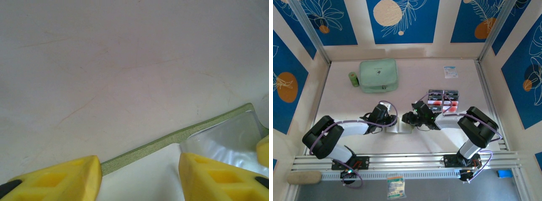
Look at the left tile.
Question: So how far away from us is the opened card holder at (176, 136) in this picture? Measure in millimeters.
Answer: 110

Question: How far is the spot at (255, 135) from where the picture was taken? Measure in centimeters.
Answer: 13

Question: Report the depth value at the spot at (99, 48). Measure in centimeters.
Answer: 10

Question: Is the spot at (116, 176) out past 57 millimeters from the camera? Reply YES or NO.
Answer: YES.

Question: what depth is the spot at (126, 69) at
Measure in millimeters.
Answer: 108

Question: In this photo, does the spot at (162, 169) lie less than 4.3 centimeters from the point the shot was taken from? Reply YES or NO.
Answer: NO.

